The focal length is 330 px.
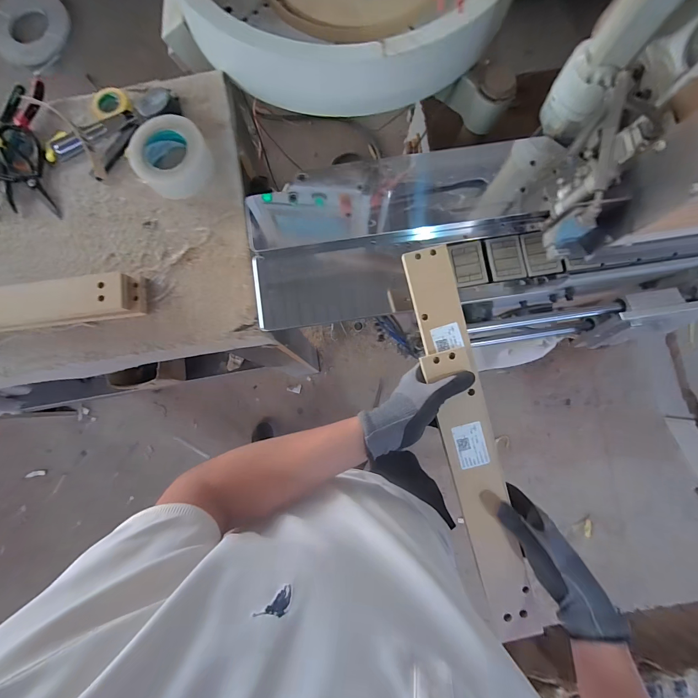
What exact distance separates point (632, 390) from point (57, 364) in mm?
1880

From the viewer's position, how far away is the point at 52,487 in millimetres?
1422

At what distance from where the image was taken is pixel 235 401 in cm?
147.3

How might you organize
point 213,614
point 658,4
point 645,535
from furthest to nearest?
point 645,535 → point 658,4 → point 213,614

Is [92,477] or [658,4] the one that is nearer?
[658,4]

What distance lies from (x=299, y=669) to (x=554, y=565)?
14.47 inches

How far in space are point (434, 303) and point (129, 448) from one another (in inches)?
60.29

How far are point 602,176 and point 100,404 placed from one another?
1773 mm

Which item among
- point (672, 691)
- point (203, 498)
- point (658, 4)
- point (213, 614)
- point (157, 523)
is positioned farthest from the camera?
point (672, 691)

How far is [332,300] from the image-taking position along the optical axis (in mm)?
606

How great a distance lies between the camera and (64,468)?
142.4cm

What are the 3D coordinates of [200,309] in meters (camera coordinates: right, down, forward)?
(-0.254, -0.068, 0.568)

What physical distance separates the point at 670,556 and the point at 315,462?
5.840 ft

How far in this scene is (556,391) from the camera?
146.7 cm

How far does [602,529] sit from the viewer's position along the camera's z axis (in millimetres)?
1389

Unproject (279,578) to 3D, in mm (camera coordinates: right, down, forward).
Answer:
(-48, 157, 228)

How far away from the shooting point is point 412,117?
41.07 inches

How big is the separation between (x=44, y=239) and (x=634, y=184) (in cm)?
90.4

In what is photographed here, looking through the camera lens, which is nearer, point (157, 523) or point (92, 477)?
point (157, 523)

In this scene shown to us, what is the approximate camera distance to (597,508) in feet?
4.604

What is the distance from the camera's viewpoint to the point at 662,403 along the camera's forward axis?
1083mm

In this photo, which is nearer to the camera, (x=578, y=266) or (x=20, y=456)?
(x=578, y=266)

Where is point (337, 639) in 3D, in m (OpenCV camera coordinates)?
(-0.007, 0.174, 0.198)
